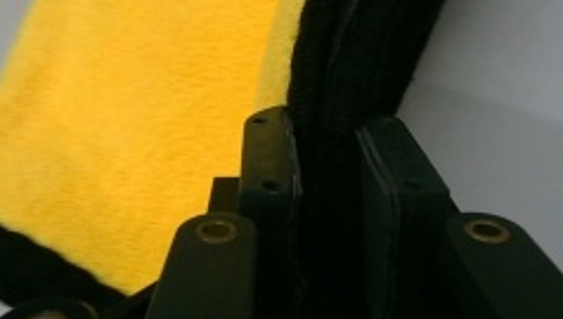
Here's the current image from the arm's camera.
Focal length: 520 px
Is there a yellow cloth in this image? (Y/N) -> Y
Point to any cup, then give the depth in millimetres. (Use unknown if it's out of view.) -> unknown
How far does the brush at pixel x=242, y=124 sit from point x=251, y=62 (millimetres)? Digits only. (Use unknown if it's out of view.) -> unknown
Let me know the depth of the black hem at pixel x=365, y=69. (Unit: millimetres) Digits only. (Use unknown if it's out of view.) -> 108
